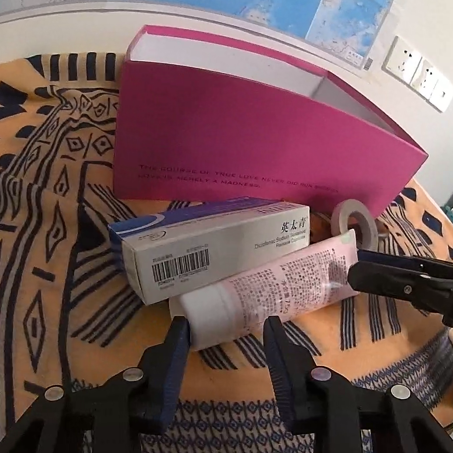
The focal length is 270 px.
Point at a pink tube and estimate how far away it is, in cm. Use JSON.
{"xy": [270, 288], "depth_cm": 13.6}
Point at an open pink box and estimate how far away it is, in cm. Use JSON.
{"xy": [252, 140], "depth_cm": 17.5}
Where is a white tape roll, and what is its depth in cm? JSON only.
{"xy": [355, 223], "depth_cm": 24.1}
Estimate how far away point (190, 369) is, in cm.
12.8
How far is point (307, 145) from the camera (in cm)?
18.5
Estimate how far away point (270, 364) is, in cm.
9.9
